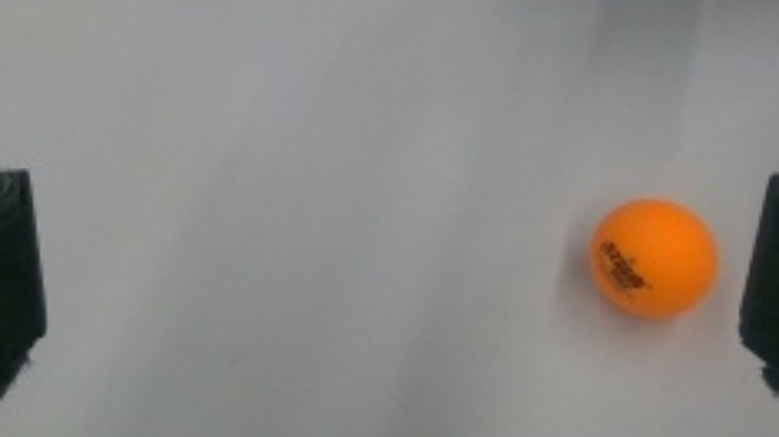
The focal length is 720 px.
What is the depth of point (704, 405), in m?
0.238
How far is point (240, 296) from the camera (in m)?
0.295
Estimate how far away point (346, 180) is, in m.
0.314
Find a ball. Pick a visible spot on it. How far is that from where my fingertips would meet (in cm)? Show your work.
Where the fingertips would meet: pixel (389, 197), depth ≈ 11.4 cm
Ball: pixel (651, 259), depth ≈ 23.0 cm
Ahead = object depth - fingertip depth = 23.0 - 11.4 = 11.6 cm
Right of the fingertips ≈ 9.4 cm
Down from the fingertips ≈ 2.8 cm
Total distance = √(ahead² + right² + down²) = √(11.6² + 9.4² + 2.8²) = 15.2 cm
